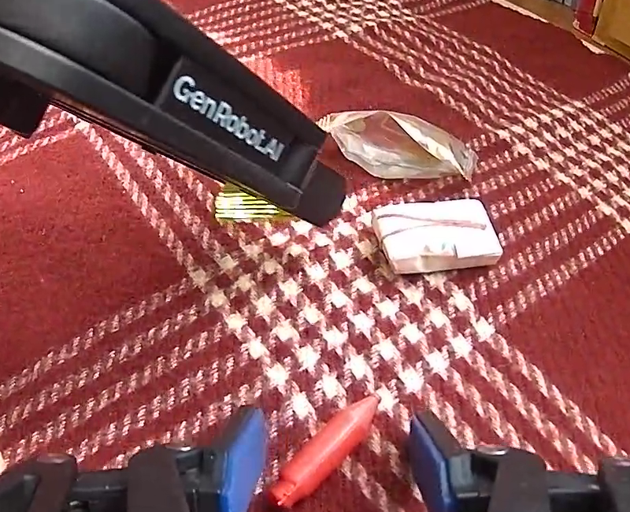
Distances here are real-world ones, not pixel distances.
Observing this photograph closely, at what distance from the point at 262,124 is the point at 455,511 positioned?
0.084m

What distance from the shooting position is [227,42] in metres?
0.331

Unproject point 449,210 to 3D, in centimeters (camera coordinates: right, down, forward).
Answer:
(5.0, -1.7, 21.5)

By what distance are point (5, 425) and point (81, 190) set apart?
11.3 centimetres

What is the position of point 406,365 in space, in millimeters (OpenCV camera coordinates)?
(30, 36, 189)

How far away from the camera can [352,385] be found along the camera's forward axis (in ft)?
0.605

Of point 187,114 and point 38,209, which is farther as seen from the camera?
point 38,209

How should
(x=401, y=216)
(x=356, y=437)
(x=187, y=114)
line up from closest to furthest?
(x=187, y=114)
(x=356, y=437)
(x=401, y=216)

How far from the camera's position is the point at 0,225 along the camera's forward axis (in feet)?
0.769

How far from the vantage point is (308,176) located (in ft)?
0.455

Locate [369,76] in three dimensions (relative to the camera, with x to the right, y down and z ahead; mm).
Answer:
(29, -98, 308)

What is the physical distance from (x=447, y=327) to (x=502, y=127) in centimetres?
13.0

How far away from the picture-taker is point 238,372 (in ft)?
0.612

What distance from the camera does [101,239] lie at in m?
0.228

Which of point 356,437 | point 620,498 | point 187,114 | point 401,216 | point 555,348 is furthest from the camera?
point 401,216

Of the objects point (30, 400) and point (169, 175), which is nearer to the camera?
point (30, 400)

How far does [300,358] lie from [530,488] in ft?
0.383

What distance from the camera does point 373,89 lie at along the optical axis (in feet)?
0.979

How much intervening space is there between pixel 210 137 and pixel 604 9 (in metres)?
0.375

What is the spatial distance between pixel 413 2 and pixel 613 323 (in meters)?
0.277

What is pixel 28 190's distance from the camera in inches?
9.77

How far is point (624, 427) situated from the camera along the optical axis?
0.558 ft
